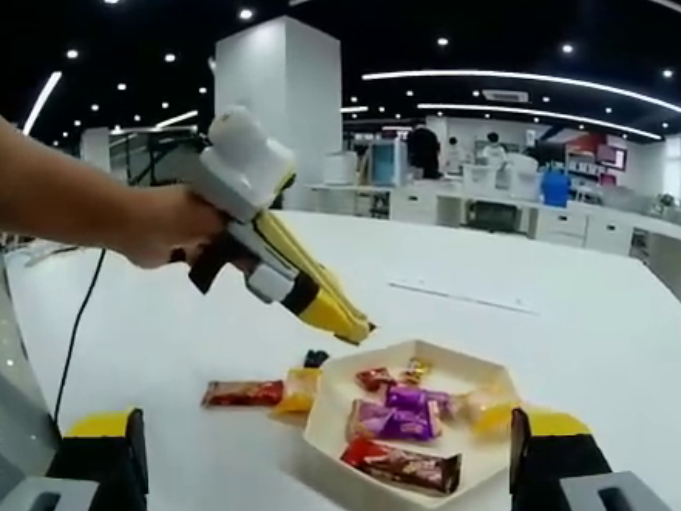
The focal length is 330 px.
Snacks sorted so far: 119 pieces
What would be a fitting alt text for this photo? A hand holds a yellow and grey gripper tool over a white table with wrapped snacks in a large bright workspace.
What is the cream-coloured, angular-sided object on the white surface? A shallow tray
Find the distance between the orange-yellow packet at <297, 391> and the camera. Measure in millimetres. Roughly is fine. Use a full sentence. The orange-yellow packet at <297, 391> has a depth from the camera of 304 millimeters.
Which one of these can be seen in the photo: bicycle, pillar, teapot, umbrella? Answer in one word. Pillar
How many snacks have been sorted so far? So far, 119 pieces have been sorted.
